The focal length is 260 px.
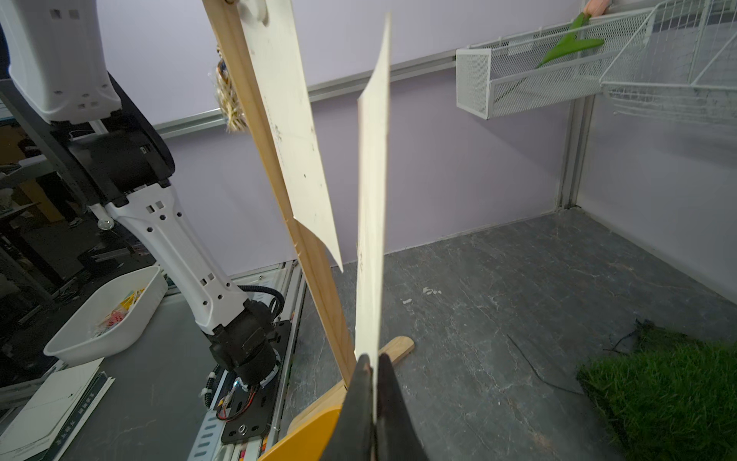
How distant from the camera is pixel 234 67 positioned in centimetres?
17.5

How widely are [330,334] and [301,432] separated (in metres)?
0.109

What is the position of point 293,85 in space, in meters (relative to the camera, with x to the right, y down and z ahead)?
(-0.039, -0.066, 0.131)

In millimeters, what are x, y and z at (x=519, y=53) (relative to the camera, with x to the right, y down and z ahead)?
(299, -320, 519)

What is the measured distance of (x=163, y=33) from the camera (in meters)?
0.491

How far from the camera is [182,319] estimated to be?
628 mm

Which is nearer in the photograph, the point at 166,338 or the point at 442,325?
the point at 442,325

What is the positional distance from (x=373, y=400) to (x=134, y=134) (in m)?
0.381

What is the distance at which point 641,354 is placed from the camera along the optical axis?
1.034 feet

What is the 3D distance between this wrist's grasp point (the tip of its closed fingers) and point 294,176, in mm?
128

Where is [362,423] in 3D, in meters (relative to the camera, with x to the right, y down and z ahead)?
(-0.002, 0.047, 0.066)

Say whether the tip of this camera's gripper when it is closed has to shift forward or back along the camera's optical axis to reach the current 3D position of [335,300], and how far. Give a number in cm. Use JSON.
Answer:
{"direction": "forward", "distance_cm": 21.2}

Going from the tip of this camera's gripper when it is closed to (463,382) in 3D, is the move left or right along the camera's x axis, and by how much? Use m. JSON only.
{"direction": "right", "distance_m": 0.135}

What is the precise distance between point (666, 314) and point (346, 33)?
0.704 m

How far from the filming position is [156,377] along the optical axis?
1.651 feet

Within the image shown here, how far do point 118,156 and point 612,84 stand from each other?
2.045 feet

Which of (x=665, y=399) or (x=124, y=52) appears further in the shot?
(x=124, y=52)

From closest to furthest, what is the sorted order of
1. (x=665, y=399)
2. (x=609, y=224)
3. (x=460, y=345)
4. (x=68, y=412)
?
(x=665, y=399)
(x=460, y=345)
(x=68, y=412)
(x=609, y=224)

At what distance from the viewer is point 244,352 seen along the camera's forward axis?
0.374m

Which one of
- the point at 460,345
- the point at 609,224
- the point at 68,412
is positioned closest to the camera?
the point at 460,345

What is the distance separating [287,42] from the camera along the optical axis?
0.124m

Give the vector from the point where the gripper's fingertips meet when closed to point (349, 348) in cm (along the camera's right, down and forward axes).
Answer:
(-2.9, 10.7, 25.7)

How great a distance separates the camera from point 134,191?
0.976 feet

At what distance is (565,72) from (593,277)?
337mm

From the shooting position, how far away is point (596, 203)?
24.23 inches

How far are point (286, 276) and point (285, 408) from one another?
0.327 metres
